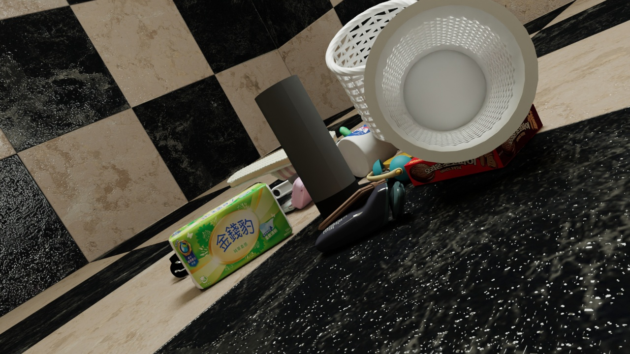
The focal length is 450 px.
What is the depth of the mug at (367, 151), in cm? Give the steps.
Edges: (352, 173), (392, 144)
True span across the line of sight ≈ 10.5 cm
Span in the image = √((392 − 352)² + (173 − 144)²) = 49 px
Depth = focal length × true span / span in the image = 450 × 10.5 / 49 = 96.4 cm
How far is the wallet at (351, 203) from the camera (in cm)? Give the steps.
Edges: (318, 230), (382, 179)
True span across the line of sight ≈ 11.9 cm
Span in the image = √((382 − 318)² + (230 − 179)²) = 82 px
Depth = focal length × true span / span in the image = 450 × 11.9 / 82 = 65.3 cm
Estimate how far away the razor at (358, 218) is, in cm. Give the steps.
Edges: (315, 244), (405, 191)
True span across the line of sight ≈ 13.9 cm
Span in the image = √((405 − 315)² + (244 − 191)²) = 104 px
Depth = focal length × true span / span in the image = 450 × 13.9 / 104 = 60.1 cm
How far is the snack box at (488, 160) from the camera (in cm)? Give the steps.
Edges: (411, 181), (542, 124)
True span across the line of sight ≈ 21.3 cm
Span in the image = √((542 − 411)² + (181 − 124)²) = 143 px
Depth = focal length × true span / span in the image = 450 × 21.3 / 143 = 67.0 cm
